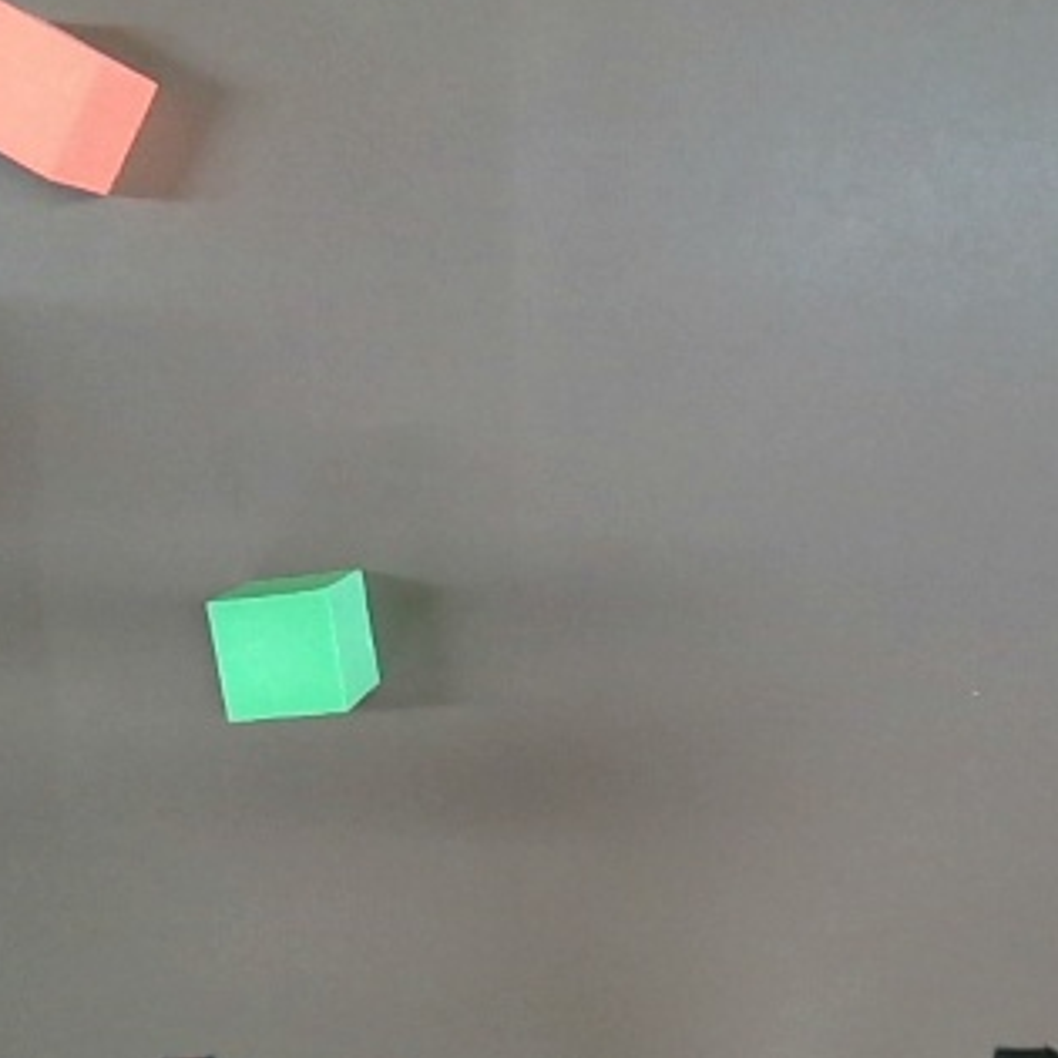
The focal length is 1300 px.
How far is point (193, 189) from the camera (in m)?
0.64
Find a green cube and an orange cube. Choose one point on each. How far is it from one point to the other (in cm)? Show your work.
Green cube: at (290, 633), depth ≈ 62.0 cm
Orange cube: at (52, 102), depth ≈ 57.7 cm
Offset across the image ≈ 25.7 cm
Depth offset = 62.0 - 57.7 = 4.3 cm
Distance = √(offset across the image² + depth offset²) = √(25.7² + 4.3²) = 26.1 cm
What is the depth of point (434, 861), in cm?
70.5
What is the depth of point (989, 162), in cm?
62.6
